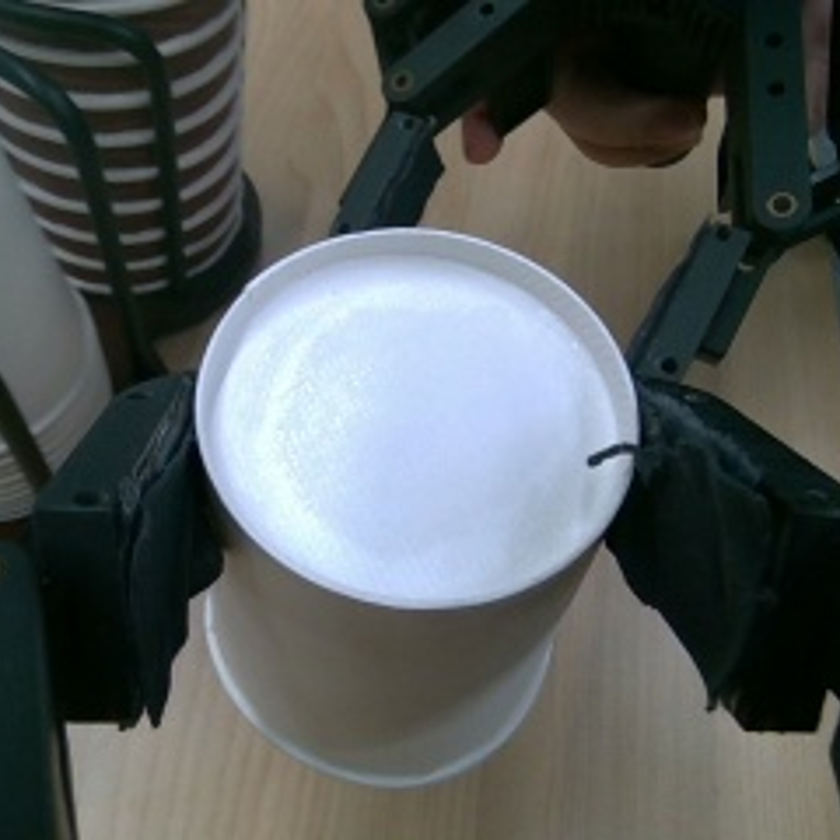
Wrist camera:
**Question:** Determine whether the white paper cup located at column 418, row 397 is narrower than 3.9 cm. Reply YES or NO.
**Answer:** NO.

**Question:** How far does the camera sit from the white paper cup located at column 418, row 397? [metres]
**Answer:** Approx. 0.098 m.

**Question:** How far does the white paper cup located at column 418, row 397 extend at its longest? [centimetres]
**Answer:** Approx. 9.0 cm.

